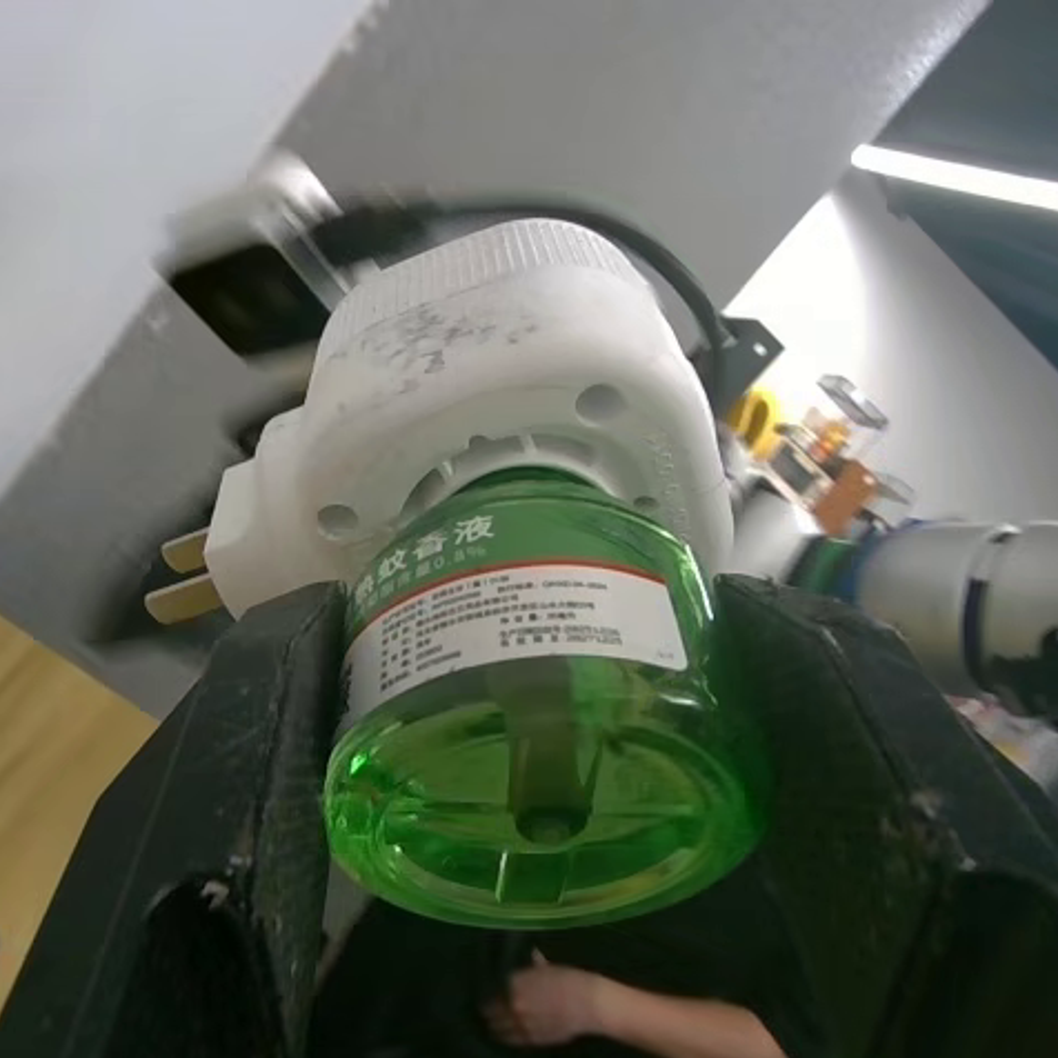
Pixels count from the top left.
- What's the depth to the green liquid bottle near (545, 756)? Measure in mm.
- 75 mm, roughly.
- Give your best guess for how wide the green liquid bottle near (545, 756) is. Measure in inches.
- That'd be about 1.4 in.
